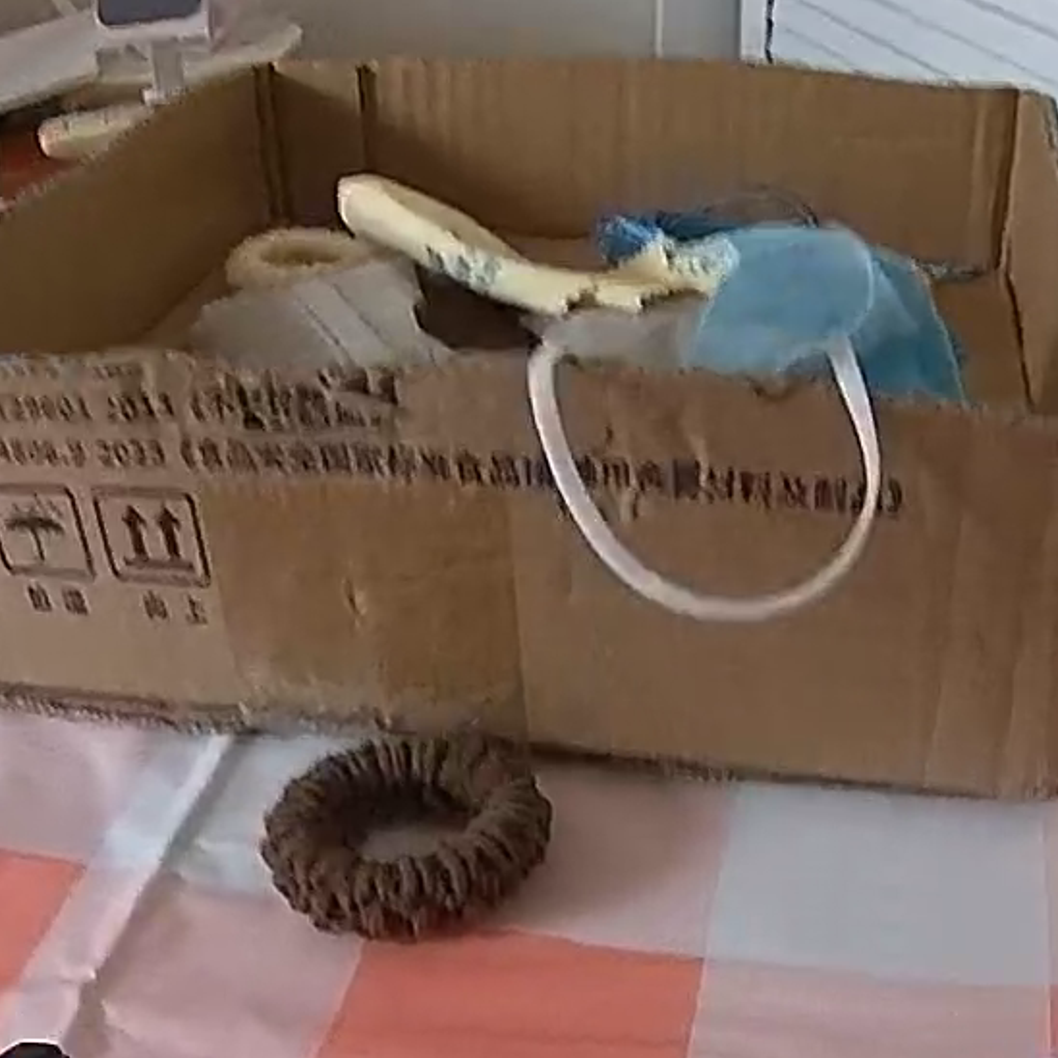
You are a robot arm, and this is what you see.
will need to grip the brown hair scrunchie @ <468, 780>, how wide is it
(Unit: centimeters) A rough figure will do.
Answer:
Maybe 5 cm.
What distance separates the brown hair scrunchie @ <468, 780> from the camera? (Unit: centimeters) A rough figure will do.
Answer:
Depth: 25 cm.
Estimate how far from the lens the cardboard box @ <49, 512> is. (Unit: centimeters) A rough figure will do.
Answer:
It's about 25 cm away.
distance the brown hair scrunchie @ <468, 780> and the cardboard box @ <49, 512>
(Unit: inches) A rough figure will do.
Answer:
I get 4 in.
